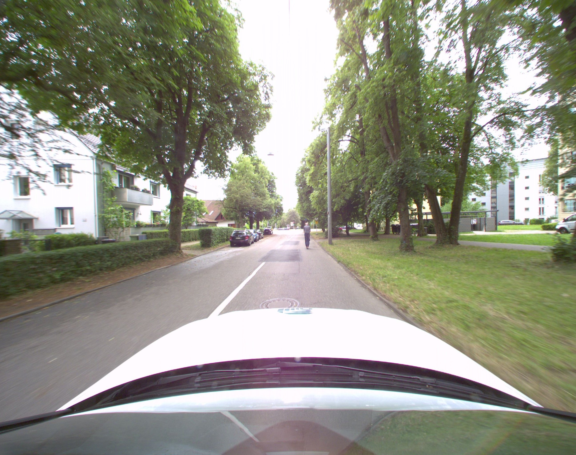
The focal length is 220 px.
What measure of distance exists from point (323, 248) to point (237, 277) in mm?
9539

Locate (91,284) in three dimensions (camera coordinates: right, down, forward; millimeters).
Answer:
(-5697, 1619, 6113)

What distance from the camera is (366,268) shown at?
23.2 ft

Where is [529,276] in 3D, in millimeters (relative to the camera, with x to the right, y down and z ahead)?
(6334, 1322, 5752)

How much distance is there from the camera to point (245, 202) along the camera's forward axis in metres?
30.9

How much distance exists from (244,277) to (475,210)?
40915 millimetres

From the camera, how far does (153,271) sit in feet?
26.8

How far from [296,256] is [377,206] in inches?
192

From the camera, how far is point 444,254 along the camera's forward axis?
33.8 feet

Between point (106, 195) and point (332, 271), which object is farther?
point (106, 195)

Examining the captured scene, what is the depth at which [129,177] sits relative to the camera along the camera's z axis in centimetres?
1863

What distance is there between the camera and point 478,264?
727cm

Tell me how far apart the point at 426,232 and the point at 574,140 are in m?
24.2

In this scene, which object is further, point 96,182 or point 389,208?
point 96,182

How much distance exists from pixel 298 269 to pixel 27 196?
65.6 feet

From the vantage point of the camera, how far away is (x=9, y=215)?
14.5 metres

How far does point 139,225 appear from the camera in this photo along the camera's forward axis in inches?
643

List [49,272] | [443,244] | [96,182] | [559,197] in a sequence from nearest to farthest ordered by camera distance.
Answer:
[49,272] < [559,197] < [443,244] < [96,182]

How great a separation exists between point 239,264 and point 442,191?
78.9 ft

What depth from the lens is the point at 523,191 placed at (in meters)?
58.6

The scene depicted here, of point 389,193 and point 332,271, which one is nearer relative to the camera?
point 332,271

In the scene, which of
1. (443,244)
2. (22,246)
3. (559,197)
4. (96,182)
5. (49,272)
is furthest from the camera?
(96,182)

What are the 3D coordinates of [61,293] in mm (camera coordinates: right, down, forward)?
(-5577, 1617, 5221)
